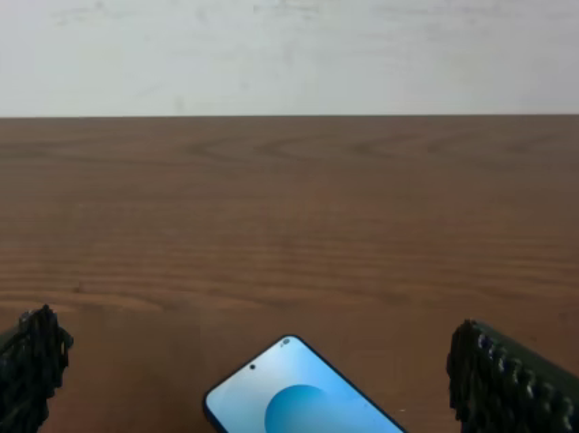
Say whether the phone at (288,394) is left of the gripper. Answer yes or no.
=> no
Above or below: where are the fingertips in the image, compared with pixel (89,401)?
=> above
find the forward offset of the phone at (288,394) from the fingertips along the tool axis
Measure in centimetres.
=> 10.3 cm
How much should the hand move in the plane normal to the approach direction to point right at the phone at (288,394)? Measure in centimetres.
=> 1.8 cm right, then 14.4 cm down
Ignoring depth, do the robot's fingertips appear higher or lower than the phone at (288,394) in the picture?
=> higher
